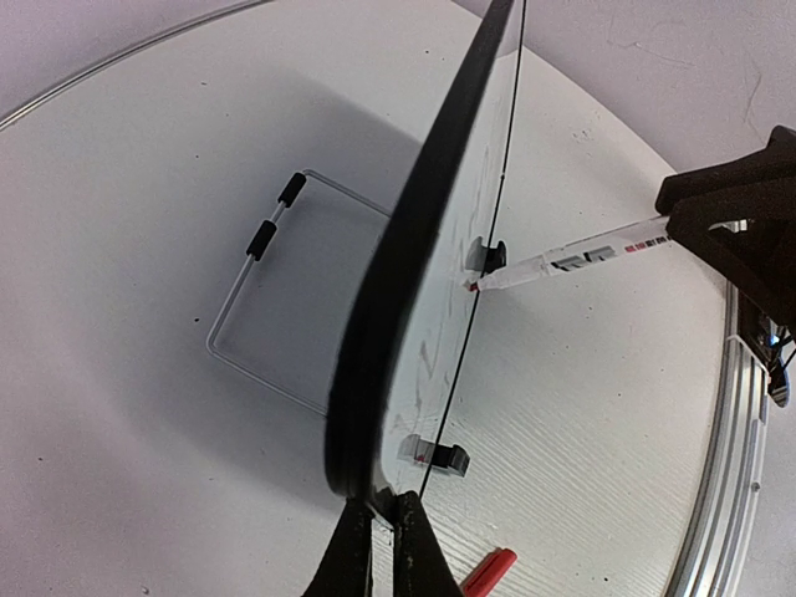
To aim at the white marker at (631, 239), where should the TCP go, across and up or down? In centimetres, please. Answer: right 9.1 cm, up 4.4 cm
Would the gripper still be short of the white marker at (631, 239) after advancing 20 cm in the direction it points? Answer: no
